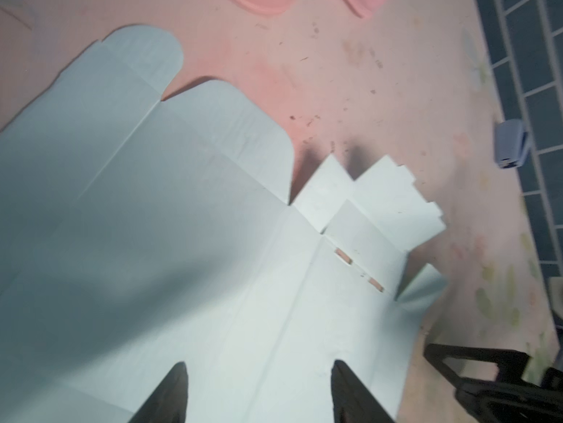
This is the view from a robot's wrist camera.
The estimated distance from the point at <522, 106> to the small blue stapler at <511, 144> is 0.147 m.
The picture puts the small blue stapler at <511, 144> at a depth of 0.389 m.
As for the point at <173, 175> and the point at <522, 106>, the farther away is the point at <522, 106>.
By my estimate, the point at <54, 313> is 0.104 m from the camera.
